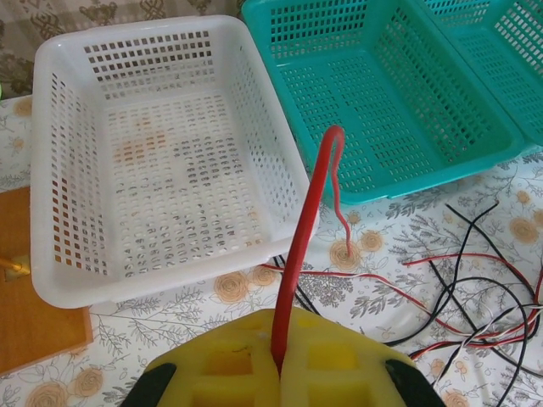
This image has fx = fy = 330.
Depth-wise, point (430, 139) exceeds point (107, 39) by 0.07 m.
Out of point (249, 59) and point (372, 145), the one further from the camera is point (372, 145).
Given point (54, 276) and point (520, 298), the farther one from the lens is point (520, 298).
